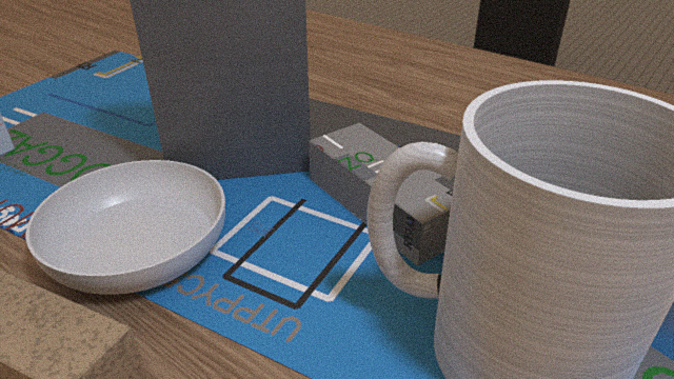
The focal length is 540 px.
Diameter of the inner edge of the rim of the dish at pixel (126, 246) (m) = 0.091
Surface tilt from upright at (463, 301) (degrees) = 1
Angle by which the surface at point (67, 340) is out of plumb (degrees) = 90
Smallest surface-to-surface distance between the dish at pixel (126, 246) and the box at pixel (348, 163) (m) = 0.058
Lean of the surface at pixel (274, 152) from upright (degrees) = 0
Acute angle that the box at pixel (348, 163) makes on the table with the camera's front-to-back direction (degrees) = 36
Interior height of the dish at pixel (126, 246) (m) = 0.019
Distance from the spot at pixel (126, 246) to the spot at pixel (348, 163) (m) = 0.122
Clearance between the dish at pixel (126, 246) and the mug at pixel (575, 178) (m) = 0.082
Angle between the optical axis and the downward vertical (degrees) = 55
